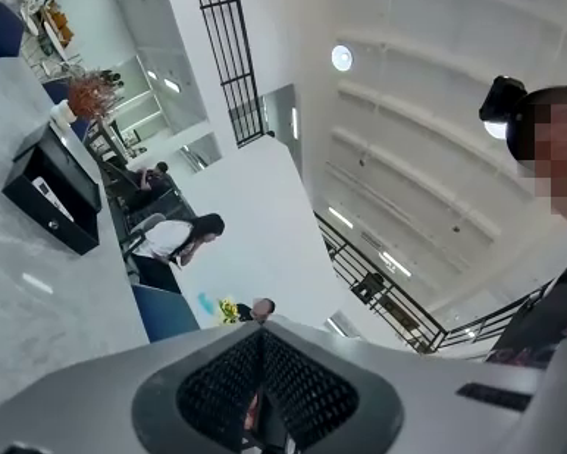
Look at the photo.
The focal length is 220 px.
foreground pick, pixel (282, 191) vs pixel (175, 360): pixel (175, 360)
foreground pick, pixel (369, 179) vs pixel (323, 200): pixel (369, 179)
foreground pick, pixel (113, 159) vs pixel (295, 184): pixel (113, 159)
